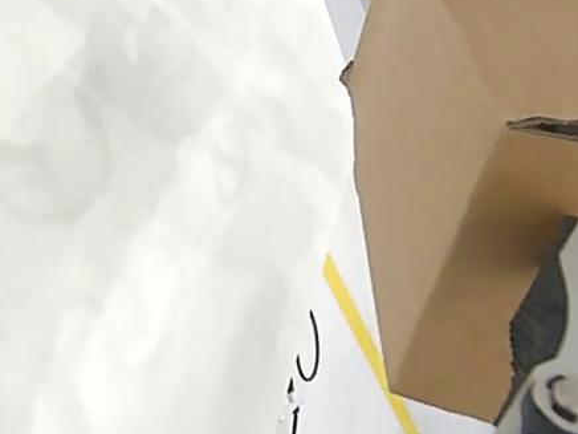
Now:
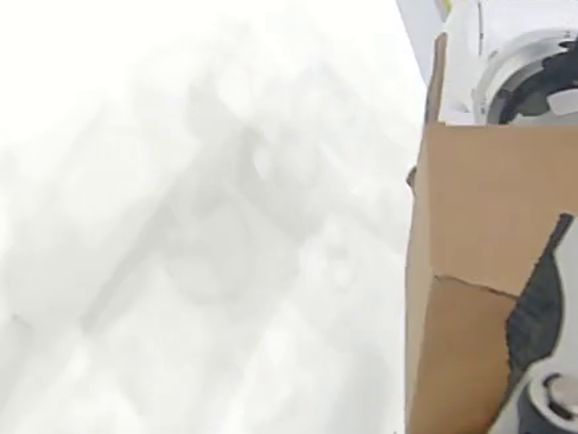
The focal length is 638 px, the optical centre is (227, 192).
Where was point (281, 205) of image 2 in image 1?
[162, 105]
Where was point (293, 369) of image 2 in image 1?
[181, 289]
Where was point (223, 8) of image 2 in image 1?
out of view
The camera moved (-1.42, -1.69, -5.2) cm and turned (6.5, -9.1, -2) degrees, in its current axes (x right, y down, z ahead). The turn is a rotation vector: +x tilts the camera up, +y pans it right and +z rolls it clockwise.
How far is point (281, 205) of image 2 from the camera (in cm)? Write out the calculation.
Match in image 1: (162, 105)
Lens distortion: small
Without the rotation = (162, 105) rotated by (-6.5, 9.1, 2) degrees = (266, 178)
Parallax in y = 178 - 205 = -27 px
Pixels from centre = 178 - 192 = -14 px
Depth = (focal length * move down - pixels from centre * move ahead) / parallax = (638 * (-1.69) - (-14) * (-5.2)) / (-27) = (-1078.22 - 72.8) / (-27) = -1151.02 / (-27) = 42.6 cm
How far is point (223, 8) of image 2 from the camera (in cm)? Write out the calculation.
Match in image 1: out of view, so can't triangulate
Depth by eye ~ 42.0 cm
